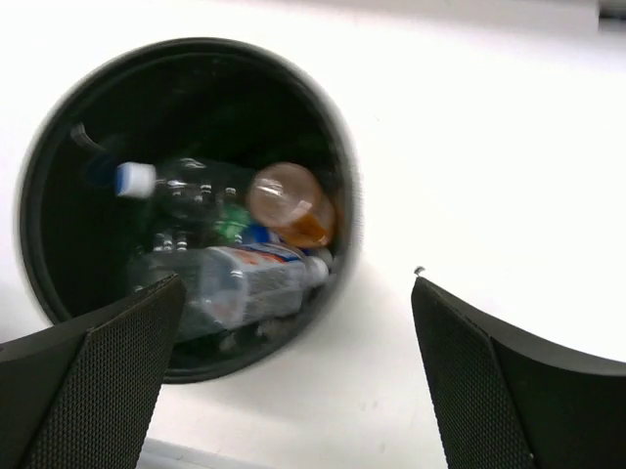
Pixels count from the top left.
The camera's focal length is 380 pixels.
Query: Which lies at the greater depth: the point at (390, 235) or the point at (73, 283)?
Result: The point at (390, 235)
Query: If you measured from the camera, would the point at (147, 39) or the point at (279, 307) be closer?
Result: The point at (279, 307)
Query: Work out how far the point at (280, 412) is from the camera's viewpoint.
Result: 48.7 centimetres
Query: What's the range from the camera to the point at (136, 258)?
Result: 35.8 centimetres
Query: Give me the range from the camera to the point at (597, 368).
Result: 6.3 centimetres
